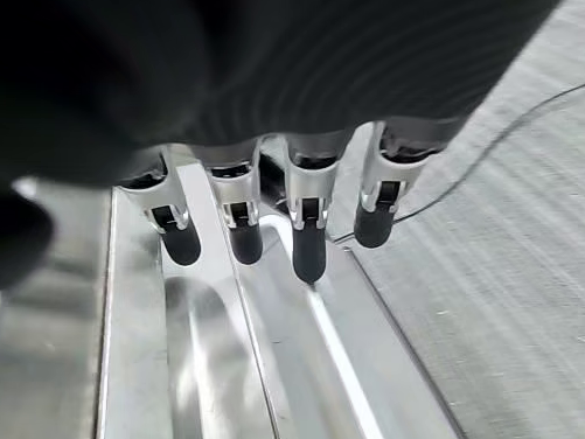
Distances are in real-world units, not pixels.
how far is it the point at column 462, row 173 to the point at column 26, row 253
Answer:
27.0 inches.
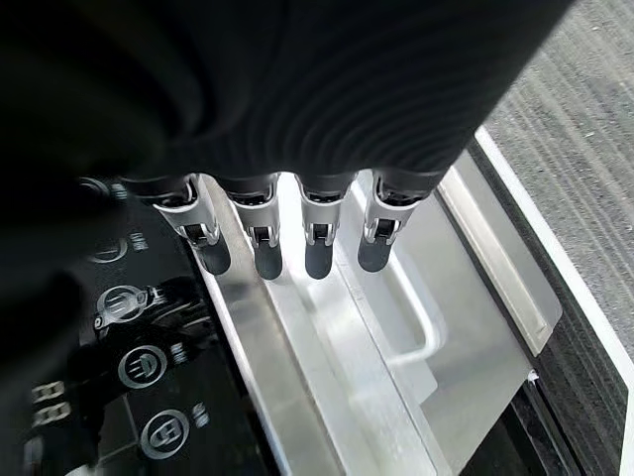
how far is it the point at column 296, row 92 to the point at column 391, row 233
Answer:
3.5 inches.
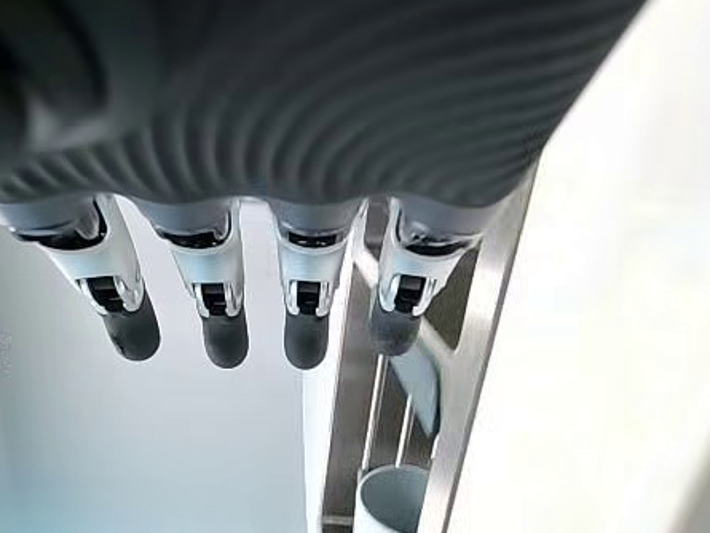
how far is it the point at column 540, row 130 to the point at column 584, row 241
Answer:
3.9 inches.
